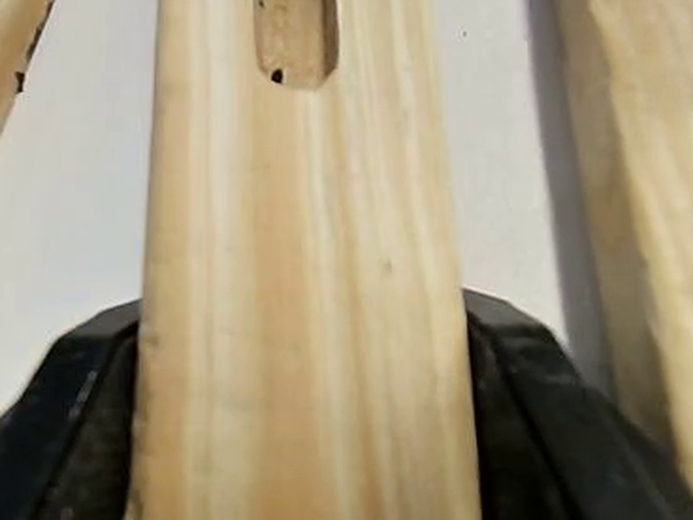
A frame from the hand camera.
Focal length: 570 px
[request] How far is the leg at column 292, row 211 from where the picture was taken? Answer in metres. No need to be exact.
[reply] 0.08 metres
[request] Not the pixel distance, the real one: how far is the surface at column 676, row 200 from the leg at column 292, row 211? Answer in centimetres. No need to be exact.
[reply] 5 centimetres
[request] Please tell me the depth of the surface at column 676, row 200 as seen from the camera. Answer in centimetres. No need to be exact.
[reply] 8 centimetres
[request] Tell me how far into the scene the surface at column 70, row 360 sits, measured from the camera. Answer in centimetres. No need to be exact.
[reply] 7 centimetres
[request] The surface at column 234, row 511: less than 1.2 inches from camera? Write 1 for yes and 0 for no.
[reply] 0
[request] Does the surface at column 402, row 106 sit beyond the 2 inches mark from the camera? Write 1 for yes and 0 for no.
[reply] 1
